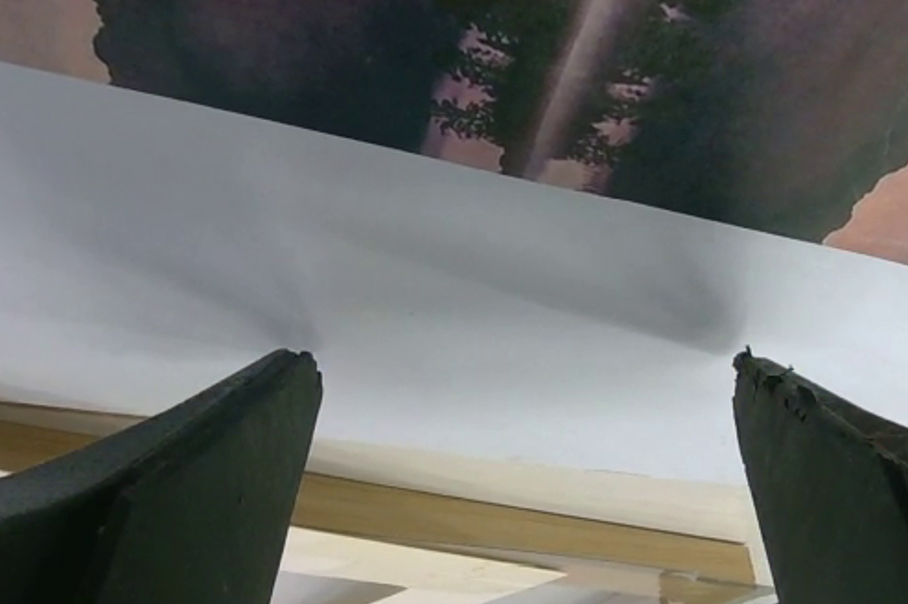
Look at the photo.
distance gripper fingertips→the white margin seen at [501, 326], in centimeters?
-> 0.9 centimeters
